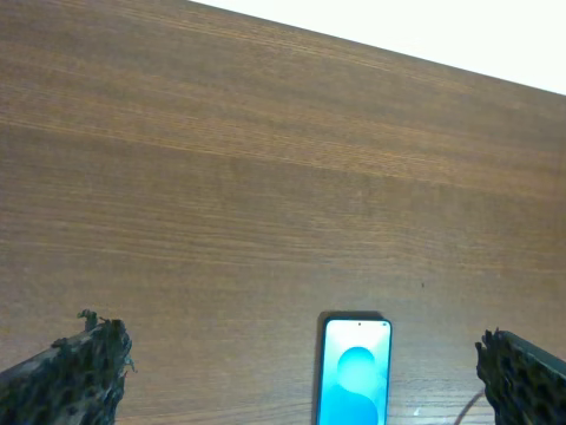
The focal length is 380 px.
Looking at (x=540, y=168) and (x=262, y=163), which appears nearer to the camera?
(x=262, y=163)

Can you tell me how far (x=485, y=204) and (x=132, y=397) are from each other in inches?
17.02

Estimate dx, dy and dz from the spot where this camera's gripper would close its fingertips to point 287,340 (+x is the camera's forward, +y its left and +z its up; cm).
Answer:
(28.8, 0.2, -9.4)

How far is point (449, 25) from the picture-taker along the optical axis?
38.0 cm

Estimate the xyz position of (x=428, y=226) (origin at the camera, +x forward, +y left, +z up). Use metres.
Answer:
(0.432, -0.169, -0.016)

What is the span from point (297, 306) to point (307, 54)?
26.6 centimetres

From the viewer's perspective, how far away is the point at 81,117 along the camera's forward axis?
14.01 inches

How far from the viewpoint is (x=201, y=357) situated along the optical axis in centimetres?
36.3

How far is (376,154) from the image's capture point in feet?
1.388

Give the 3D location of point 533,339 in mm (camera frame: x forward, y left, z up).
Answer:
(455, -315, -160)

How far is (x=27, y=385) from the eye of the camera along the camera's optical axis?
6.6 cm

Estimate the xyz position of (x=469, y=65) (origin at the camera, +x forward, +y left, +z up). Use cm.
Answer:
(45.3, -23.0, 18.1)

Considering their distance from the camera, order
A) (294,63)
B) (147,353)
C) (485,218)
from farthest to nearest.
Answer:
1. (485,218)
2. (294,63)
3. (147,353)

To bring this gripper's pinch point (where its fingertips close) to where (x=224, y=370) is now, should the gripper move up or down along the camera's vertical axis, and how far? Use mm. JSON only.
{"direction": "down", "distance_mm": 115}

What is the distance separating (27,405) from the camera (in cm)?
6.7

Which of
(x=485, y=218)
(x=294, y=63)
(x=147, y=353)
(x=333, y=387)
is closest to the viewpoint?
(x=147, y=353)

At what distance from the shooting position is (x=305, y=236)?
396 mm

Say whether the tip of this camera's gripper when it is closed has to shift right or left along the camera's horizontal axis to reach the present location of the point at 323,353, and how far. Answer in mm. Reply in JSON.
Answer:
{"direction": "right", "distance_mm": 35}

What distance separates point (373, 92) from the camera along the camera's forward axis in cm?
42.8

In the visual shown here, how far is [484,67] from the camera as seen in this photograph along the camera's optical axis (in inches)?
17.95

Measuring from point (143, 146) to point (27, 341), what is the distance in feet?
0.624

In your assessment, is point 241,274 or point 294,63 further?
point 294,63

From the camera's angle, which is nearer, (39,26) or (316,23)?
(39,26)

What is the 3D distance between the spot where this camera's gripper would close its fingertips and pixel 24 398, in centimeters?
5.7

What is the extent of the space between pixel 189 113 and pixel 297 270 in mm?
188

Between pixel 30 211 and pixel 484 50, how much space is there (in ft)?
1.598

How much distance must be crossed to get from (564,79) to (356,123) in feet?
0.958
